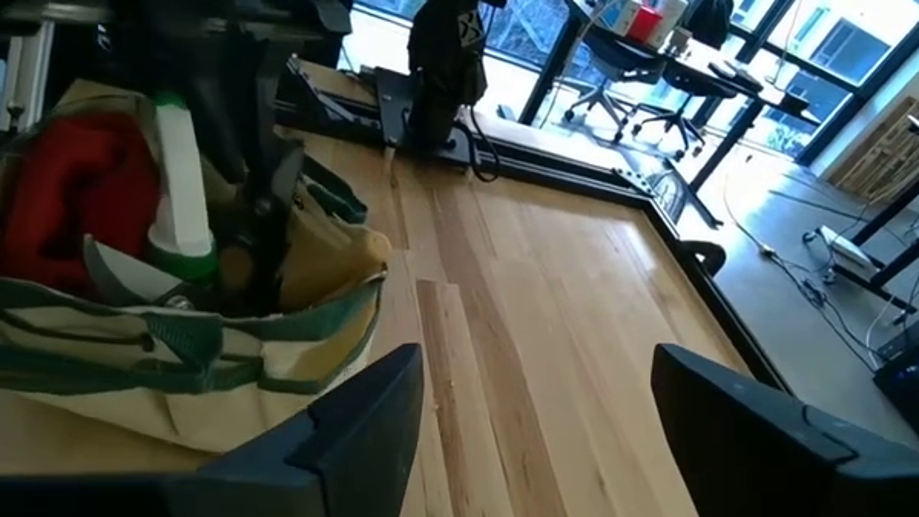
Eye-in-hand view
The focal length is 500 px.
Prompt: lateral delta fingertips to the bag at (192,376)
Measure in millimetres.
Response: left 149 mm

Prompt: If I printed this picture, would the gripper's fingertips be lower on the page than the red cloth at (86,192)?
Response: yes

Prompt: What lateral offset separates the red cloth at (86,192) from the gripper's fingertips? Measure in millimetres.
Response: left 192 mm

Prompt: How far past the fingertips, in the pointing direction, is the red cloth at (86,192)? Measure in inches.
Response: 4.6 in

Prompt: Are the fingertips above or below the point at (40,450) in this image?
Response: above

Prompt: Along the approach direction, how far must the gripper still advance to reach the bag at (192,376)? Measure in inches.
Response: 3.7 in

